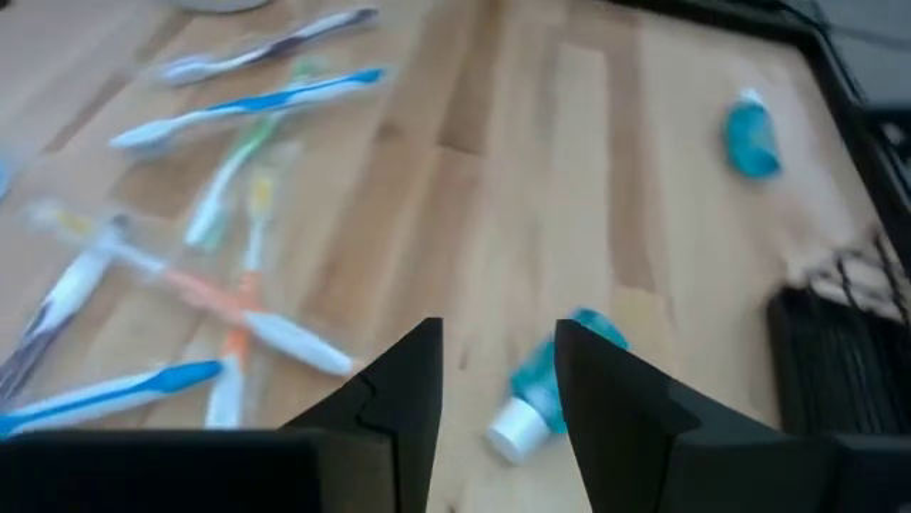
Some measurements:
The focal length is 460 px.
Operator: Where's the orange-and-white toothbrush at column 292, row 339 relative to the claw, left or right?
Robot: I'd say left.
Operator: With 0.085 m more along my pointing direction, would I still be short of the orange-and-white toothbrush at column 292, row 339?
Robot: yes
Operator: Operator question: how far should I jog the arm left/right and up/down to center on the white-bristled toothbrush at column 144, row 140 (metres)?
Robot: Move the gripper 0.202 m to the left and 0.024 m up.
